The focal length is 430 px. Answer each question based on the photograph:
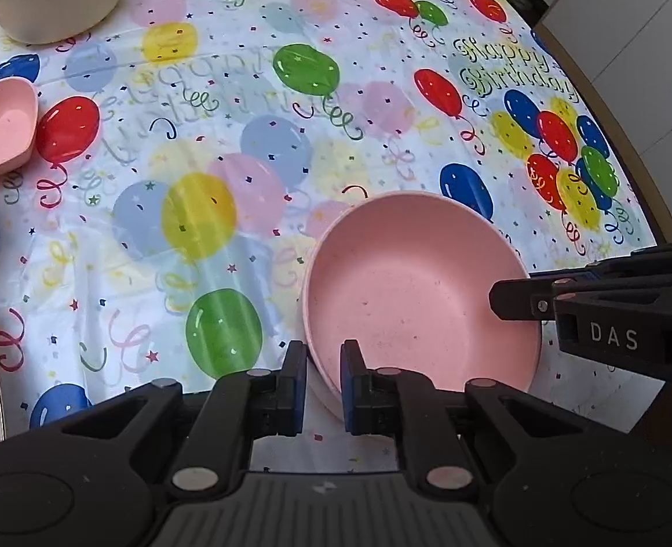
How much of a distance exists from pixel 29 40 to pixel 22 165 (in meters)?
0.106

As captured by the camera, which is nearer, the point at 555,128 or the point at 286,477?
the point at 286,477

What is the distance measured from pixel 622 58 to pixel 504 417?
80.95 inches

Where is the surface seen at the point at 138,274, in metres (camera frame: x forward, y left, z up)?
(0.205, 0.101, -0.002)

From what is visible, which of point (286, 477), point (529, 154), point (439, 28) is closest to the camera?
point (286, 477)

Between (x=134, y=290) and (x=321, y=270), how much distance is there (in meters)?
0.096

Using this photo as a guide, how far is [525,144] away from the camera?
320mm

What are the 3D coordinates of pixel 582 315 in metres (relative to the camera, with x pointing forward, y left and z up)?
(0.129, -0.083, -0.015)

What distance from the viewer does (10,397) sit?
0.164 metres

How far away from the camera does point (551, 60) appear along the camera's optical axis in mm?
385

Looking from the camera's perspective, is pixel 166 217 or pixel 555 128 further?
pixel 555 128

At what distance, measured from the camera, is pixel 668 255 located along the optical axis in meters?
0.151

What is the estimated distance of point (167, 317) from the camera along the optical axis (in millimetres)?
202

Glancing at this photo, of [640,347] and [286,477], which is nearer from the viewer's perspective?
[286,477]

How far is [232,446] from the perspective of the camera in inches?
2.77

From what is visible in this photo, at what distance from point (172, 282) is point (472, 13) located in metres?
0.390

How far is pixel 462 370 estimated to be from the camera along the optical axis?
21.0 centimetres

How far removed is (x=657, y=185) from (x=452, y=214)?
1.913 meters

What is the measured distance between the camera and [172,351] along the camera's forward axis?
198 millimetres

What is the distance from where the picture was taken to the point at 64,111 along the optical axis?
22.2 centimetres

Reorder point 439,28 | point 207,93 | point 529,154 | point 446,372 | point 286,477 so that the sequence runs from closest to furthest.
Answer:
point 286,477 < point 446,372 < point 207,93 < point 529,154 < point 439,28

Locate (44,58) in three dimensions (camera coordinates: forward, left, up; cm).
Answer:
(22.6, 20.5, 14.8)

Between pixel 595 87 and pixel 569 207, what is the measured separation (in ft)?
6.062
